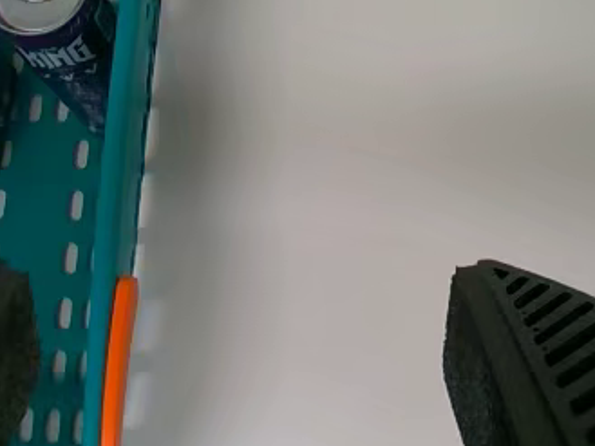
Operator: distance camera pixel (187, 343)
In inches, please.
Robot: 12.7 in
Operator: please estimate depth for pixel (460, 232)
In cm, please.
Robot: 32.9 cm
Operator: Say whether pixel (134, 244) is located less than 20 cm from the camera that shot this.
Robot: nope
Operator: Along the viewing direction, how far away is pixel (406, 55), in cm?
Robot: 34.9 cm
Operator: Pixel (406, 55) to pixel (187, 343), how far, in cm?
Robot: 17.5 cm
